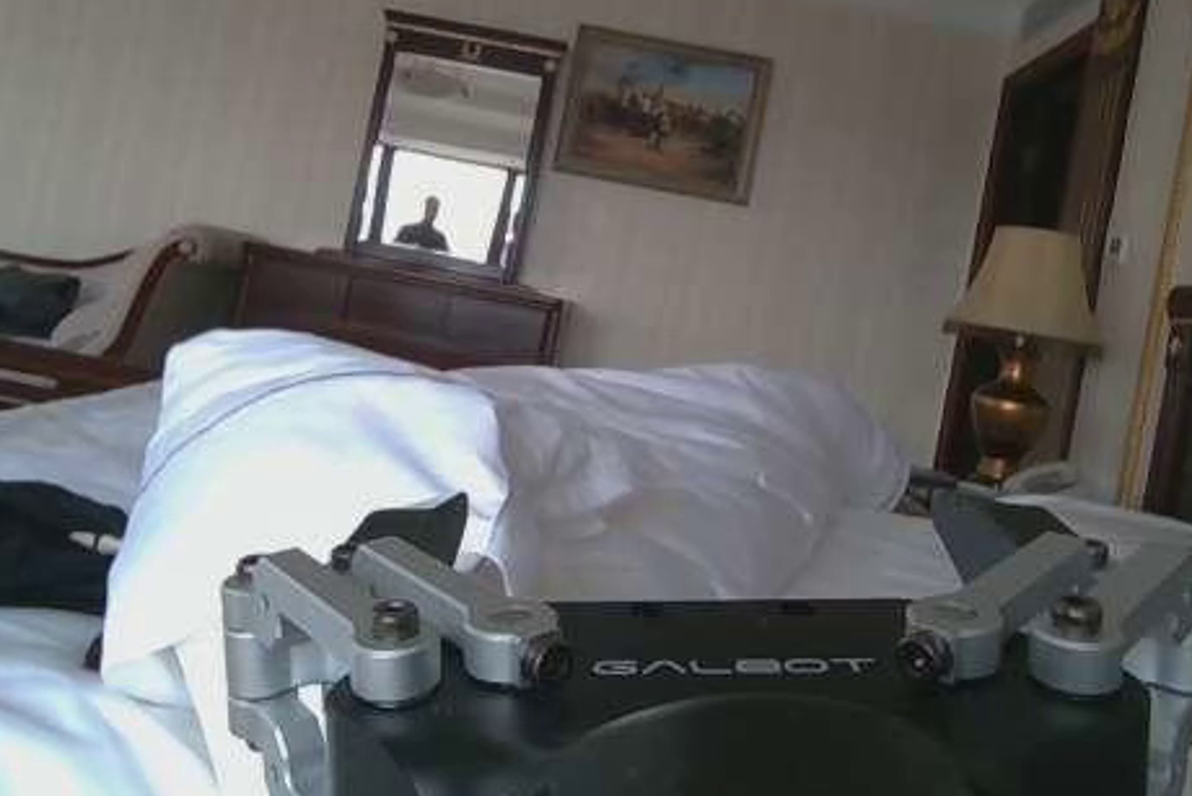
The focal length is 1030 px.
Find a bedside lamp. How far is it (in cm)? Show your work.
Location: (1024, 302)
Edges: (1001, 226), (1039, 430)
Size in the image = sqrt((1039 - 1001)^2 + (430 - 226)^2) = 208 px
True size ≈ 57.2 cm
Distance = focal length * true size / size in the image = 1030 * 57.2 / 208 = 283.2 cm
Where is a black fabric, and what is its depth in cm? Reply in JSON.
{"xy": [16, 302], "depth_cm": 353.3}
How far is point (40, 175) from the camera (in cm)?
411.2
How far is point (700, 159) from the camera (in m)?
4.14
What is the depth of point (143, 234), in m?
4.11
